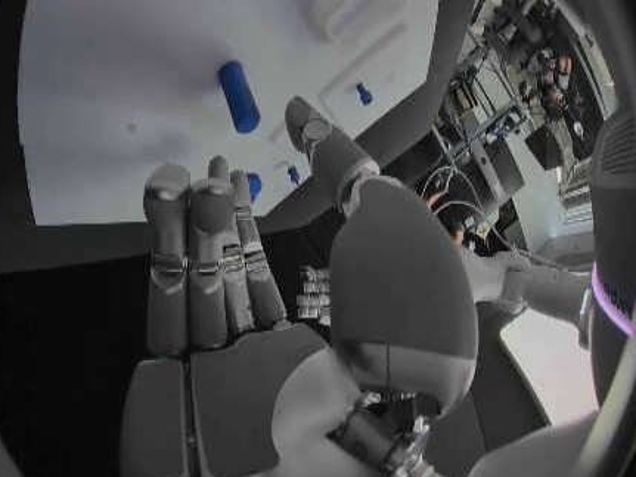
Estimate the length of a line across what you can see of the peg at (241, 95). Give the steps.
Physical size ≈ 1.6 cm
Edge pixels: (226, 101), (252, 92)
Size in pixels = √((252 - 226)² + (101 - 92)²) = 28 px
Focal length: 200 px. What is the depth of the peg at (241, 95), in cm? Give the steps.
Depth = focal length × physical size / size in pixels = 200 × 1.6 / 28 = 11.4 cm
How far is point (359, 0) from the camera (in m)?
0.116
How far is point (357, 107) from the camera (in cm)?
24.9
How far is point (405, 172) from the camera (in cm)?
124.3
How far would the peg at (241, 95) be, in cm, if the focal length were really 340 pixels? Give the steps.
Depth = focal length × physical size / size in pixels = 340 × 1.6 / 28 = 19.4 cm
